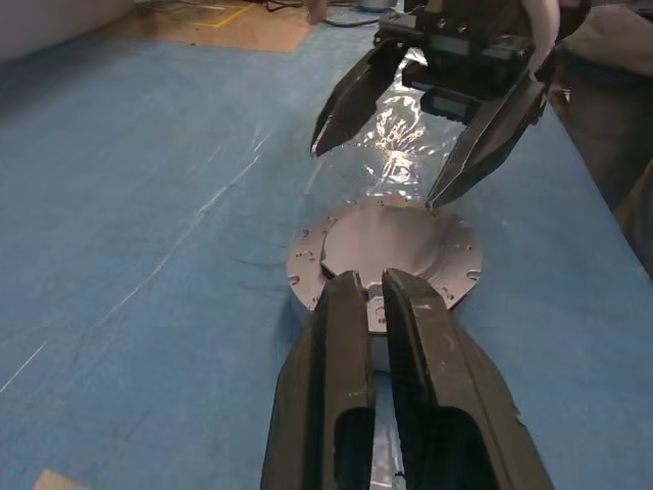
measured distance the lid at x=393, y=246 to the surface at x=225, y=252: 5 inches
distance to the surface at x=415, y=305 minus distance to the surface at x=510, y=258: -8 inches
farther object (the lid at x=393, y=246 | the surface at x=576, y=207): The surface at x=576, y=207
